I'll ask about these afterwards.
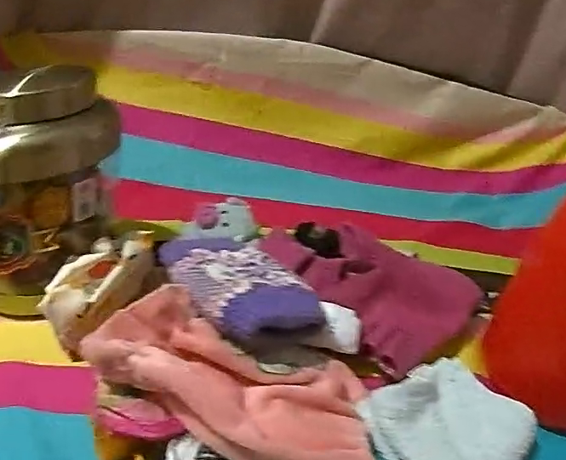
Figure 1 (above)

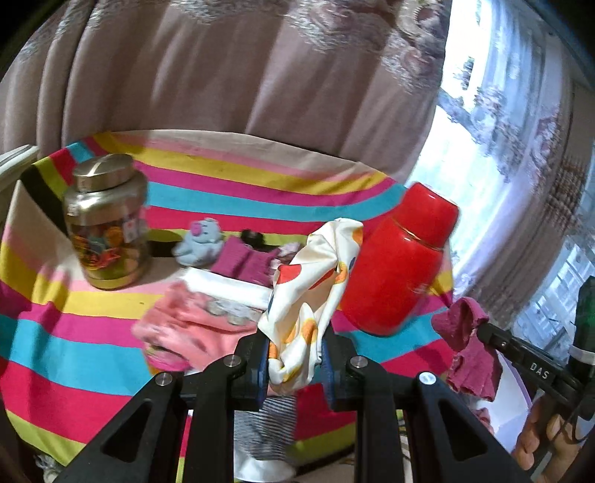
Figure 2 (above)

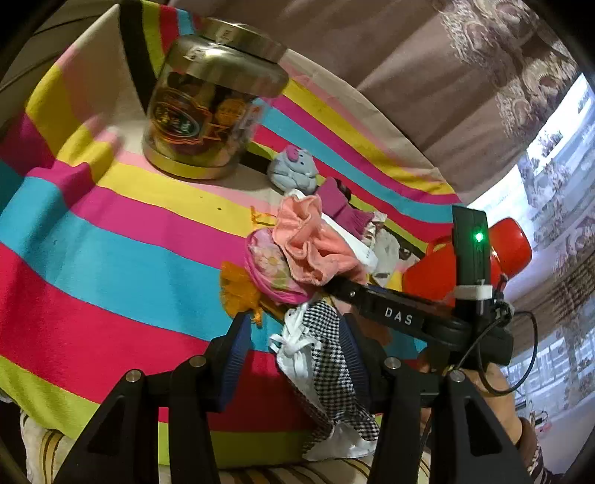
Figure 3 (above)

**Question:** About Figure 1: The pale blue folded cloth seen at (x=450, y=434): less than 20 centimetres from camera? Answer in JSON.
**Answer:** {"answer": false}

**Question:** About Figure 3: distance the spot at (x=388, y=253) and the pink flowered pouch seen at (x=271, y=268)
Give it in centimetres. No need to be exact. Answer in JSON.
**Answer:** {"answer_cm": 25}

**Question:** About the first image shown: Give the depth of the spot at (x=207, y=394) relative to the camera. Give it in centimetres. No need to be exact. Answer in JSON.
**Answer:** {"answer_cm": 24}

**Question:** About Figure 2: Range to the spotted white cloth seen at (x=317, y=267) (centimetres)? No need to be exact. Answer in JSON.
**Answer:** {"answer_cm": 12}

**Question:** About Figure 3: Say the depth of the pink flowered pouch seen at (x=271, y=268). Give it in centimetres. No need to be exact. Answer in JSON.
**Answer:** {"answer_cm": 16}

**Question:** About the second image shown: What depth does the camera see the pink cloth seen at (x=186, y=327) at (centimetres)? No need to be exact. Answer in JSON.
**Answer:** {"answer_cm": 21}

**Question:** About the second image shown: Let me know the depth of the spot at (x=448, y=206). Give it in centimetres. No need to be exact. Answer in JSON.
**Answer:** {"answer_cm": 24}

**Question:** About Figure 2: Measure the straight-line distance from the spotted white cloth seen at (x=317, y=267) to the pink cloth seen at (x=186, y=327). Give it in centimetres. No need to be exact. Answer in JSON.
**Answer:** {"answer_cm": 17}

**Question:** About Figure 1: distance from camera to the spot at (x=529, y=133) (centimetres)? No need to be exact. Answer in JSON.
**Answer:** {"answer_cm": 70}

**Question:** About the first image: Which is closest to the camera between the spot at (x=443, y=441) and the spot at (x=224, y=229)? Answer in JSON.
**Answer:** {"answer": "spot at (x=443, y=441)"}

